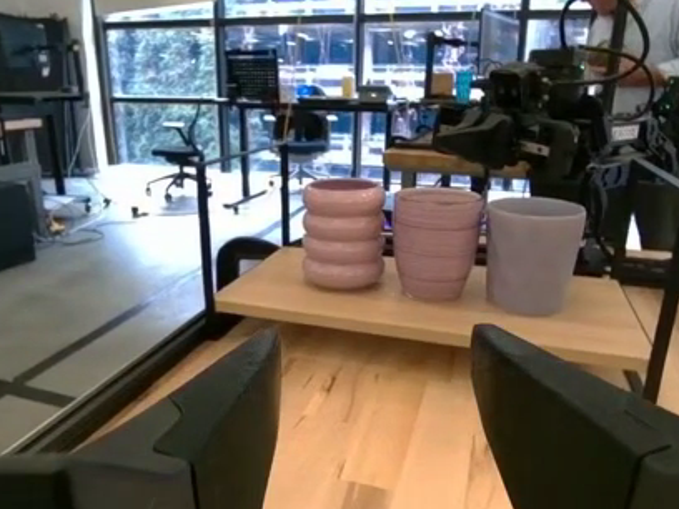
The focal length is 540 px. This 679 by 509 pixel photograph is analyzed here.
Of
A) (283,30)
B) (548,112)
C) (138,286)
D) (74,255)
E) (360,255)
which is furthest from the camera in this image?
(283,30)

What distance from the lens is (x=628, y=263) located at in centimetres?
73.5

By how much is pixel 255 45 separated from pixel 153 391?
414.8 cm

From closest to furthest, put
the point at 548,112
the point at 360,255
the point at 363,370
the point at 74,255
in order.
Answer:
1. the point at 363,370
2. the point at 360,255
3. the point at 548,112
4. the point at 74,255

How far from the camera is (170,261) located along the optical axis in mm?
3216

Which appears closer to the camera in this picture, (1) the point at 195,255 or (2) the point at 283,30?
(1) the point at 195,255

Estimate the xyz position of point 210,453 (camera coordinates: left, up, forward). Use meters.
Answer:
(0.015, -0.023, 0.062)

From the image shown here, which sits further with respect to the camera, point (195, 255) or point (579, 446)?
point (195, 255)

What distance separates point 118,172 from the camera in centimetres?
476.4

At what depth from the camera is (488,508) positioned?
33.9 centimetres

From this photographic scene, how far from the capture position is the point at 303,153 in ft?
14.29

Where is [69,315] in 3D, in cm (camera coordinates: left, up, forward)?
(126.4, -28.4, 247.3)

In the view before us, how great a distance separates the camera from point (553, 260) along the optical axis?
0.48 metres

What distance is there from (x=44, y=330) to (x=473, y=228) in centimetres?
234.4

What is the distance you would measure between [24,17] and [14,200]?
1.53 m

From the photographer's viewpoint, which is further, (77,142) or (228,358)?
(77,142)

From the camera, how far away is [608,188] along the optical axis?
2.268 ft

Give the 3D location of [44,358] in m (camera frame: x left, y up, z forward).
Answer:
(1.173, -0.413, 2.094)

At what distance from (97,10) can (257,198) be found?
81.77 inches

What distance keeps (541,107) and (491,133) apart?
0.08 metres

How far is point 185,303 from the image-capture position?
2637mm

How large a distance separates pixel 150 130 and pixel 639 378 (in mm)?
4771

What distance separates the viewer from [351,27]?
396.9 cm
